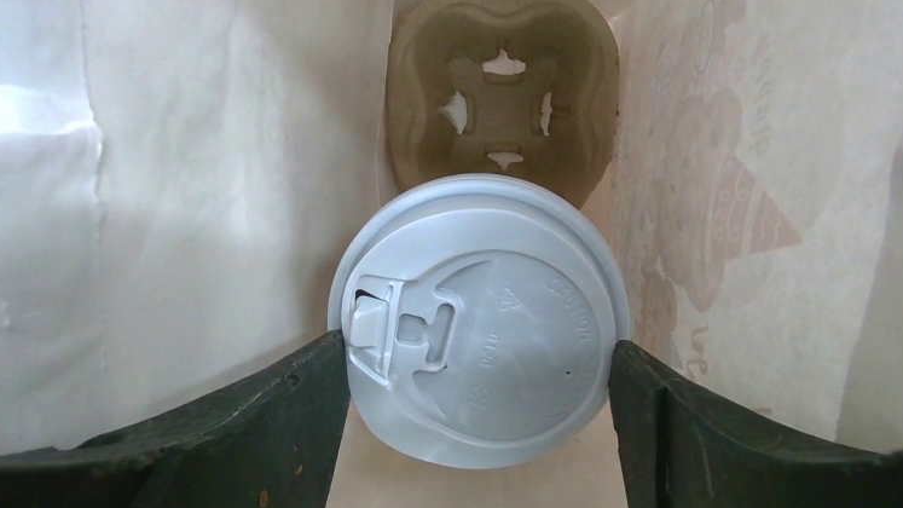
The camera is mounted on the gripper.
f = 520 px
Operator: How wide does the white lid measure? Answer in a sentence.
Robot: A grasp on the white lid requires a jaw opening of about 78 millimetres.
